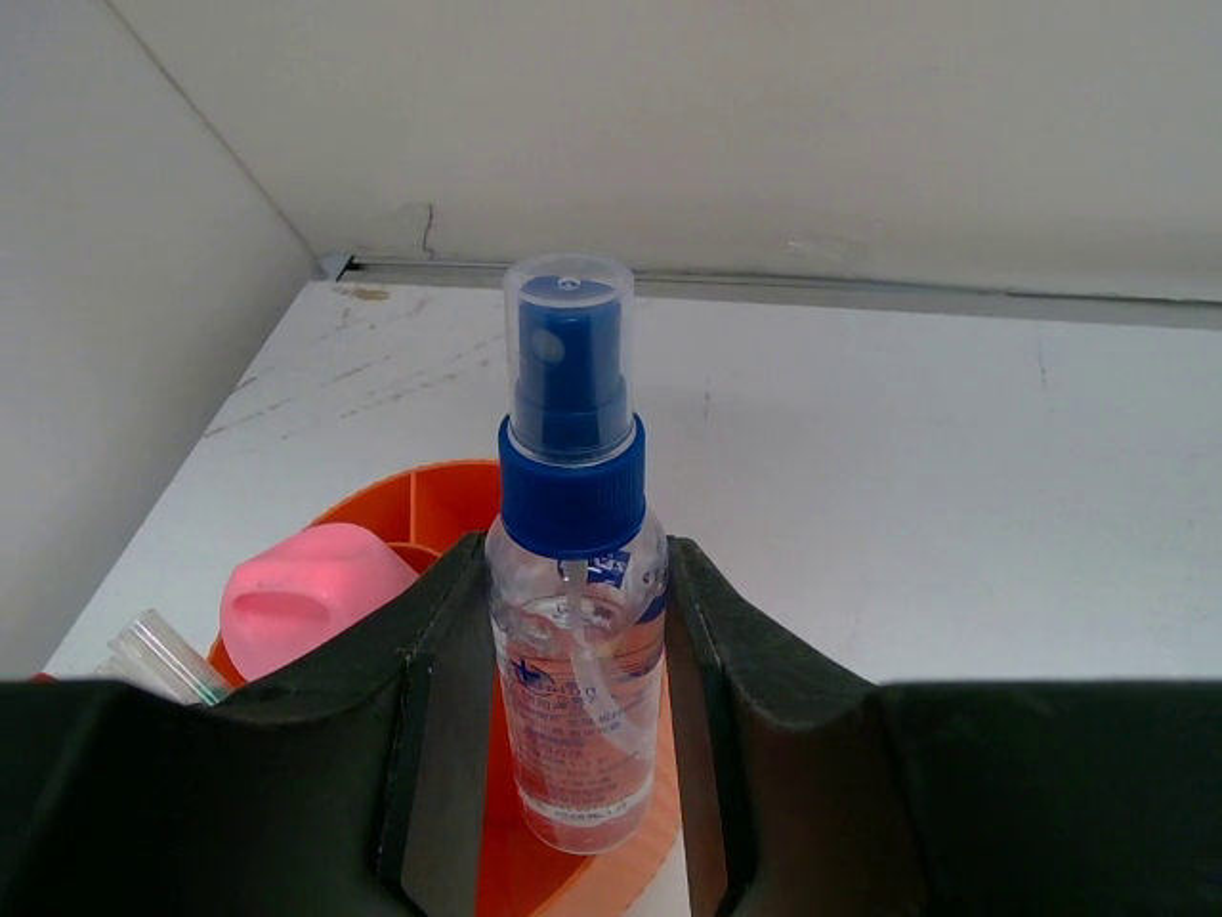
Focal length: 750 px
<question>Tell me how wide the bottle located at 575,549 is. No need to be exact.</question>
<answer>3 centimetres</answer>
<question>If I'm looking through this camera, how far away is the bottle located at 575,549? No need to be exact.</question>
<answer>11 centimetres</answer>
